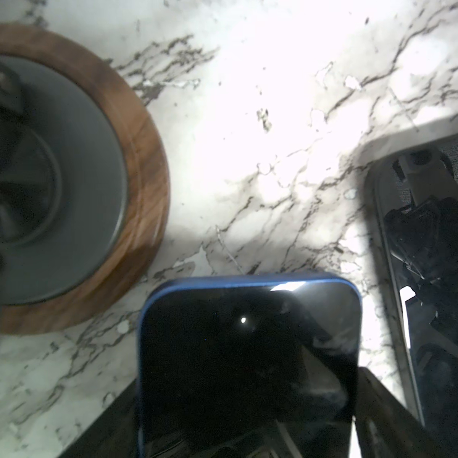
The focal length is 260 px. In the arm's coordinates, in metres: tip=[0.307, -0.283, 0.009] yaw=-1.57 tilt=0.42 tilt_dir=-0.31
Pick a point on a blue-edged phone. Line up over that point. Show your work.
Blue-edged phone: pixel (249, 345)
Where the gripper would land: (251, 378)
Gap right in the image ~ -0.003 m
Gap up in the image ~ 0.021 m
Image right, in the arm's axes = (cos(yaw), sin(yaw)) = (cos(-1.57), sin(-1.57)) = (0.001, -1.000)
Image up, in the arm's axes = (-sin(yaw), cos(yaw)) = (1.000, 0.001)
Move = gap right * image right + gap up * image up = -0.003 * (0.001, -1.000) + 0.021 * (1.000, 0.001) = (0.021, 0.003) m
Target = tip + move = (0.307, -0.283) + (0.021, 0.003) = (0.328, -0.280) m
Distance to move = sqrt(0.021**2 + 0.003**2) = 0.021 m
Lined up before moving (within 0.02 m)? 0.021 >= 0.02, so no
